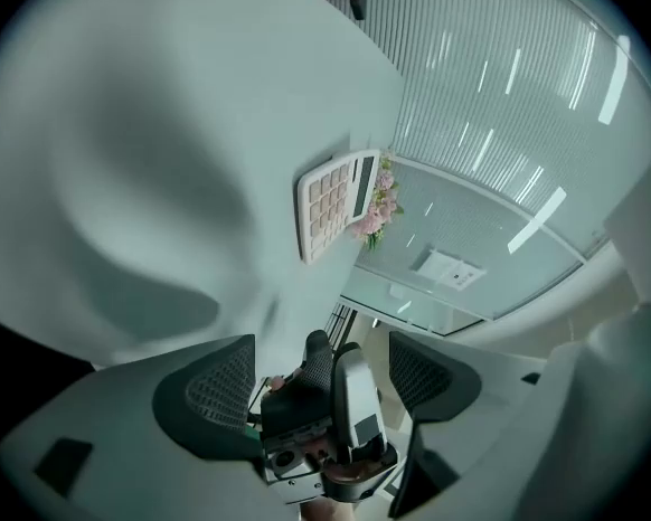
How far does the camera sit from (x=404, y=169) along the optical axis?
838mm

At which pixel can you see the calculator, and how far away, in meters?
(335,201), 0.199 meters

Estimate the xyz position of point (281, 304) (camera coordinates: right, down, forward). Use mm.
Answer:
(-60, 60, 221)

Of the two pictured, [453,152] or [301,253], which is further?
[453,152]

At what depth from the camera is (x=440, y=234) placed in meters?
1.037

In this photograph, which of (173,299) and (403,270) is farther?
(403,270)

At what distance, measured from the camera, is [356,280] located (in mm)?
2208

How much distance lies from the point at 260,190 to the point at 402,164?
3.262 ft

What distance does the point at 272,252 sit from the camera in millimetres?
153

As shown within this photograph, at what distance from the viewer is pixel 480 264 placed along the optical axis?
1.023m

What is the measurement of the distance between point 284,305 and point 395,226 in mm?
1144

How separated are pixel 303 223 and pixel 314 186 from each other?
0.038m

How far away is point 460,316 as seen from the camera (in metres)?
1.732

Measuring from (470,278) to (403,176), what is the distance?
103.1 centimetres

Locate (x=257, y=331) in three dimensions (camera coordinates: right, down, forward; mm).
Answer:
(-78, 83, 181)

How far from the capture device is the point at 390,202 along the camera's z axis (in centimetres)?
35.3

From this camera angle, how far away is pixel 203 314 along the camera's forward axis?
95 mm

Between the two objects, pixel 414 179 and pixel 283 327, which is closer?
pixel 283 327
